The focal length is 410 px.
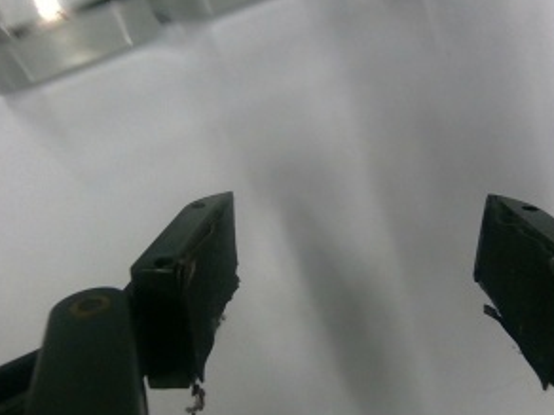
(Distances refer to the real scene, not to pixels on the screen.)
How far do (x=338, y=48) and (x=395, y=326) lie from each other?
0.104 m

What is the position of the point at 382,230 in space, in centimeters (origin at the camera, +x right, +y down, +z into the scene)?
(3.8, 0.8, 14.6)

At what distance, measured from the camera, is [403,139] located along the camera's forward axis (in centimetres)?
13.8

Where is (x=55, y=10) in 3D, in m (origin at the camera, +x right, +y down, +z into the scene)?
(-0.065, -0.058, 0.127)

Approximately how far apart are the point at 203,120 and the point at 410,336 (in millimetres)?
111

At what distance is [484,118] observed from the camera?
0.138 metres

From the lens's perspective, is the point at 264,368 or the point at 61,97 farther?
the point at 264,368

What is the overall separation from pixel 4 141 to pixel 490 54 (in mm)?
159

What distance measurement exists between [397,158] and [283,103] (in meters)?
0.043

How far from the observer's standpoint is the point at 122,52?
0.130m

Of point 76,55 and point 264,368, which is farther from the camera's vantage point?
point 264,368

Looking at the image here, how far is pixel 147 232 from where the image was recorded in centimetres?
14.3

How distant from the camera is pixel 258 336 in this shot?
15.4cm

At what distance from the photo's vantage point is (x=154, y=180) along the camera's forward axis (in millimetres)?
139

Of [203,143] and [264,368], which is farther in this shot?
[264,368]

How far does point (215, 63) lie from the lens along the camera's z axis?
0.131m

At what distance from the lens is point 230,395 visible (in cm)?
16.0

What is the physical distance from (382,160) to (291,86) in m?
0.040

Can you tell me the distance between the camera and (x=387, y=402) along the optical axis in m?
0.164

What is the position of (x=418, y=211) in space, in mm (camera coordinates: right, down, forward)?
(51, 1, 145)

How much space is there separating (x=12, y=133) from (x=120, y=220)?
4.1 centimetres
